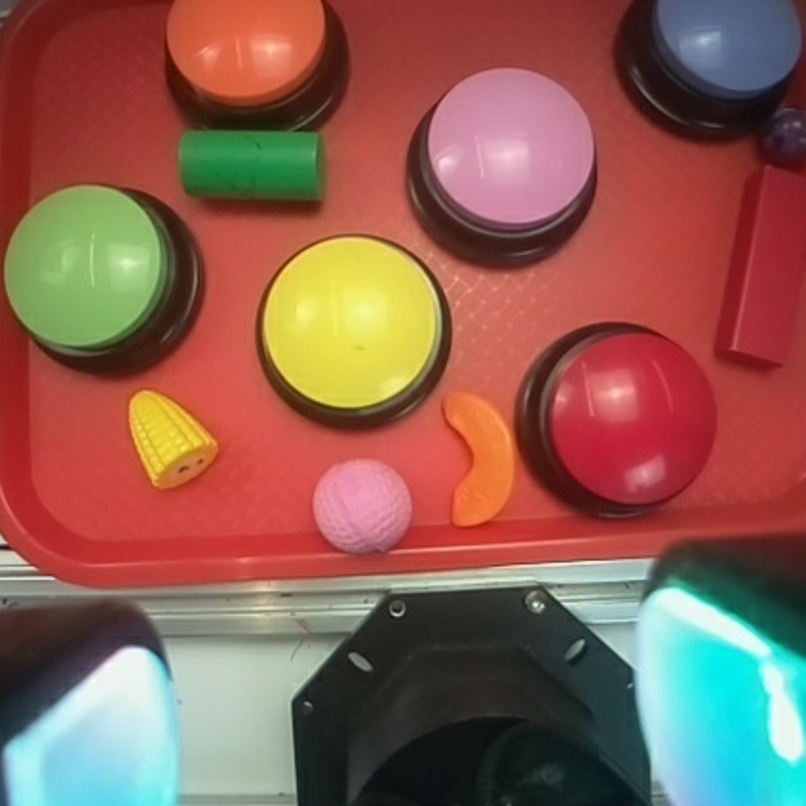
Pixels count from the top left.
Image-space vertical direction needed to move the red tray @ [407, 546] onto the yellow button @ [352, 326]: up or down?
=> up
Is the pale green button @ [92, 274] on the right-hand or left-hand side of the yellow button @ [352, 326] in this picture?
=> left
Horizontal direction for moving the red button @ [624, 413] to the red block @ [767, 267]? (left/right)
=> right
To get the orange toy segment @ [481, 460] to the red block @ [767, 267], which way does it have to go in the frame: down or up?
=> up
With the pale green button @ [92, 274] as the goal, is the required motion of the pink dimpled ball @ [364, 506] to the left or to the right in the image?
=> left
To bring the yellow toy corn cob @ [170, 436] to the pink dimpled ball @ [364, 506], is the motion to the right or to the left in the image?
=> right
